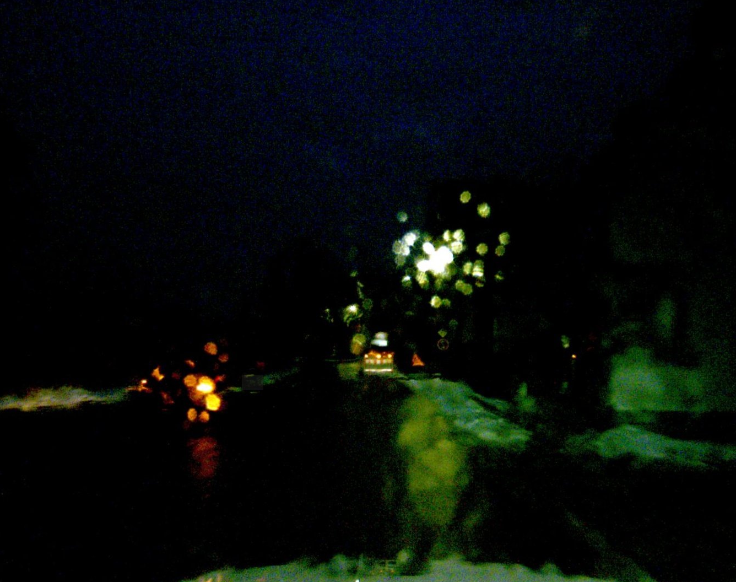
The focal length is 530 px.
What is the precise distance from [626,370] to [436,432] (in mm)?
3819

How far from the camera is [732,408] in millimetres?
9555

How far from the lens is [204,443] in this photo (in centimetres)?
961

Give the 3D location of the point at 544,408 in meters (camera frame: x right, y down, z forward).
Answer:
(5.06, 3.28, 14.84)

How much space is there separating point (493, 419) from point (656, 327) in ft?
12.0

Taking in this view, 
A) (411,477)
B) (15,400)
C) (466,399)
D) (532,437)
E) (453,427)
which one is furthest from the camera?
(15,400)

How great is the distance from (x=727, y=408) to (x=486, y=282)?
2428 cm

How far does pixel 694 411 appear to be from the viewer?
378 inches

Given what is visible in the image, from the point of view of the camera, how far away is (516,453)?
26.4ft

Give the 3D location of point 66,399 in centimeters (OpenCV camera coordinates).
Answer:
(-1267, 450, 2244)

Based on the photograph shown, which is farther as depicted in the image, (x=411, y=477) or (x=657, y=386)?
(x=657, y=386)

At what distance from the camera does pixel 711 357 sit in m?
9.77

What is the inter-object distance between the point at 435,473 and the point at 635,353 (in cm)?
536

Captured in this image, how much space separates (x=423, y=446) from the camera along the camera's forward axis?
875 centimetres

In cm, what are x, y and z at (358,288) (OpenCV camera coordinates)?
(-58, -17, 3862)

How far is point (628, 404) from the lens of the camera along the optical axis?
32.1 feet

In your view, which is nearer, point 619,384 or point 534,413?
point 619,384

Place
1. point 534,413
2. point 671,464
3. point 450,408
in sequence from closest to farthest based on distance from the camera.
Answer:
point 671,464, point 534,413, point 450,408

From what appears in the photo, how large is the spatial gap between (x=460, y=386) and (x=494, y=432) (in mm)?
12924

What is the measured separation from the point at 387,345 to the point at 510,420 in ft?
88.9

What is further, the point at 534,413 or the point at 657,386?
the point at 534,413

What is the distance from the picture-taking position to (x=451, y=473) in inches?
266

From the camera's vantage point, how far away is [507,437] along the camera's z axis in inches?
367
